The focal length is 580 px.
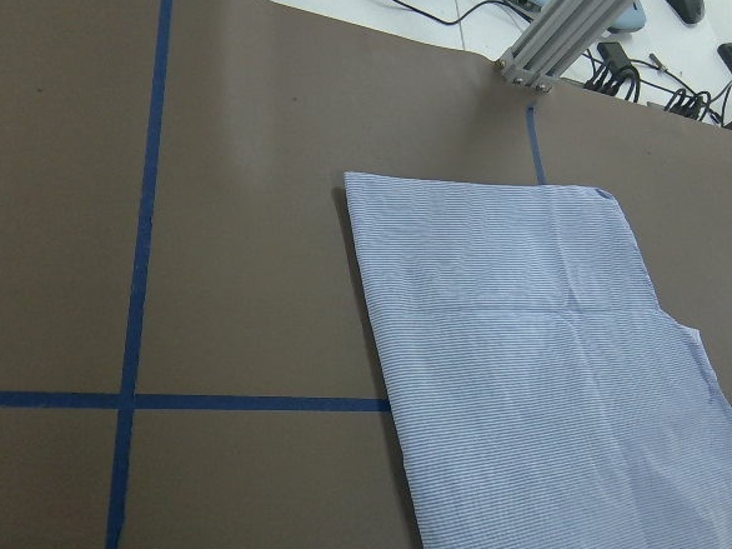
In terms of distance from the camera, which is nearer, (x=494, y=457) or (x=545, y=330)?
(x=494, y=457)

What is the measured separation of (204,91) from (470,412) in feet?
1.17

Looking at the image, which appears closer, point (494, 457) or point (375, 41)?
point (494, 457)

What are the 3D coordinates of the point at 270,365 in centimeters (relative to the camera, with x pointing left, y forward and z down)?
(7.1, 43.3, 6.8)

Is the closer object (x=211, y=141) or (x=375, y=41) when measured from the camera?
(x=211, y=141)

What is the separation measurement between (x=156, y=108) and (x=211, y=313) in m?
0.18

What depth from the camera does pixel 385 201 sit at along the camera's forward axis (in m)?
0.53

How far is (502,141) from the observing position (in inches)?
24.89

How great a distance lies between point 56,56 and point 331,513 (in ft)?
1.36

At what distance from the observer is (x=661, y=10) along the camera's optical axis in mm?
1115

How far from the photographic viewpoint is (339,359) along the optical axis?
45.7cm

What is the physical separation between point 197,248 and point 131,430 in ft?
0.47

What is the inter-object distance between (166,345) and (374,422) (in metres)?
0.16

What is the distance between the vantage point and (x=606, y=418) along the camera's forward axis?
52.8 cm

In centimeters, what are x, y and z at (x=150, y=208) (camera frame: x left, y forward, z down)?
(16.5, 44.5, -5.1)

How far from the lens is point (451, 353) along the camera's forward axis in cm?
49.3

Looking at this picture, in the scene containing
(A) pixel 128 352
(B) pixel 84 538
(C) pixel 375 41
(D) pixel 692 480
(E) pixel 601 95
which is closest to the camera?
(B) pixel 84 538

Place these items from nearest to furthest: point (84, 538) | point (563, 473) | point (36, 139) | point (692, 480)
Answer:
point (84, 538) → point (36, 139) → point (563, 473) → point (692, 480)

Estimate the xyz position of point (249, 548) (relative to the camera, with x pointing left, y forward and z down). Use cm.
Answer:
(7.6, 37.8, 17.9)

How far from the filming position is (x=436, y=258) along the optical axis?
0.53 metres

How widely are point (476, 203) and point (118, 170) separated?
32.8 centimetres

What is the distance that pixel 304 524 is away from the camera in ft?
1.30

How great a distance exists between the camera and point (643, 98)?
954 mm
